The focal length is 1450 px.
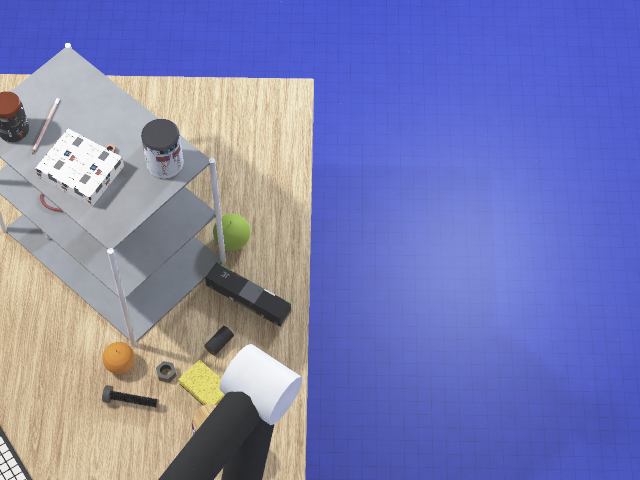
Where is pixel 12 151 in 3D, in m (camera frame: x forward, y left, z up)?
(2.906, 0.617, 0.178)

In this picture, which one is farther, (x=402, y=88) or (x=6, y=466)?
(x=402, y=88)

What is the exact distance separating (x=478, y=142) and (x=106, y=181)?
5.205ft

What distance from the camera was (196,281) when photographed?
10.613 feet

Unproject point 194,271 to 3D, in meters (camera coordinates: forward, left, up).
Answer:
(3.247, 0.282, -0.071)

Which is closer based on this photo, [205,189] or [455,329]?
[205,189]

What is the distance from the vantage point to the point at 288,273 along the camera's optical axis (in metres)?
3.253

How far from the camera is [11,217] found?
3.321 m

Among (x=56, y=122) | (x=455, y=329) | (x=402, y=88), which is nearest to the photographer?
(x=56, y=122)

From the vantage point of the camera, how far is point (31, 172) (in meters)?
2.882

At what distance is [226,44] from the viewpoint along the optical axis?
4326mm

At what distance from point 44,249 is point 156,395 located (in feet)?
1.465

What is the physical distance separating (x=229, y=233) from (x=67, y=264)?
0.375 m

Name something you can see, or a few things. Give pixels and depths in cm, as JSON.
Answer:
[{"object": "battery", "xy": [219, 340], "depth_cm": 313.6}, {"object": "sponge", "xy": [202, 384], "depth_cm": 309.1}]

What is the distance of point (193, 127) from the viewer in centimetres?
344.4

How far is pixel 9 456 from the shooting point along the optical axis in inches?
118.87

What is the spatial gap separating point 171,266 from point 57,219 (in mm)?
306

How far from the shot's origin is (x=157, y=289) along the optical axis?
3.225 m
